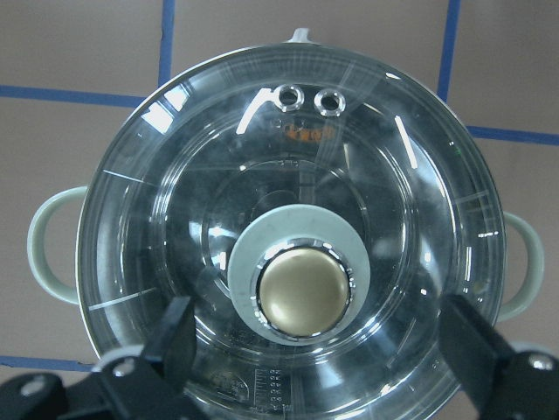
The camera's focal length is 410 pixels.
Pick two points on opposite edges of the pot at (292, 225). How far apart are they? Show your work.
True size ≈ 23.4 cm
Edges: (142, 103), (447, 400)
Size in pixels = √((447 − 142)² + (400 − 103)²) = 426 px
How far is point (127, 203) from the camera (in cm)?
22.9
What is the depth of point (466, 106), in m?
0.353
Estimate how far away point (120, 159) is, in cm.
22.2
